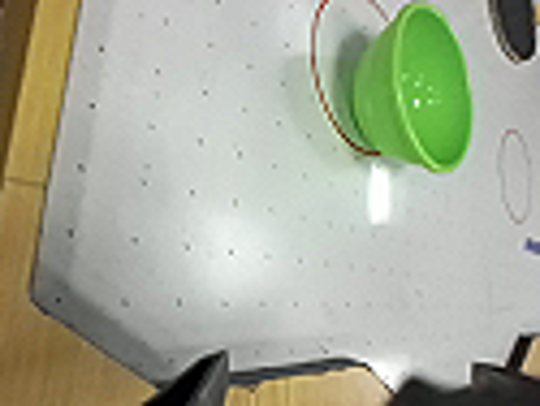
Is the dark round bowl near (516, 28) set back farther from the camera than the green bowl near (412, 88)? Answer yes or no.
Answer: yes
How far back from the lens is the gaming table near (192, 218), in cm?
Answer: It's about 19.5 centimetres away.
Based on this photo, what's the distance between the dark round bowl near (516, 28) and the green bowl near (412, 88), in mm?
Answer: It comes to 349 millimetres.
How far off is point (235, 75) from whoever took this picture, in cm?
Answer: Roughly 21.7 centimetres.
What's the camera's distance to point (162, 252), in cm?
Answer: Looks like 18.3 centimetres.
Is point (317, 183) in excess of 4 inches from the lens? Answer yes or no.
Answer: yes
